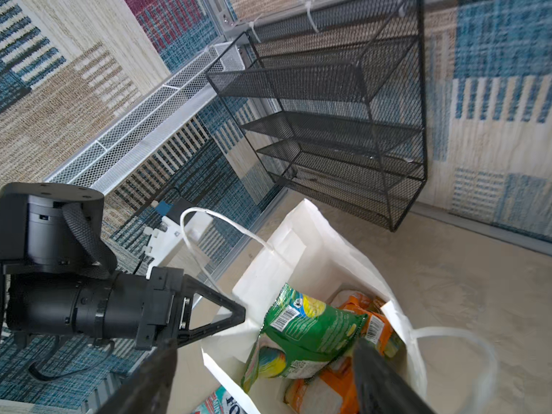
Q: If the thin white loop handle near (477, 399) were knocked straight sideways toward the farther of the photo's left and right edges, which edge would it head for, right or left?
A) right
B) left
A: B) left
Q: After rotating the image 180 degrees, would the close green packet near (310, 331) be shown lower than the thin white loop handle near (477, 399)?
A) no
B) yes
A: B) yes
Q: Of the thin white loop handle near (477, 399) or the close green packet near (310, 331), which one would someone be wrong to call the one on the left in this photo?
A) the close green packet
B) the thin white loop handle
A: B) the thin white loop handle
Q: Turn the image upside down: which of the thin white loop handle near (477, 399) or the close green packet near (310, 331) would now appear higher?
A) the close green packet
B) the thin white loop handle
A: B) the thin white loop handle
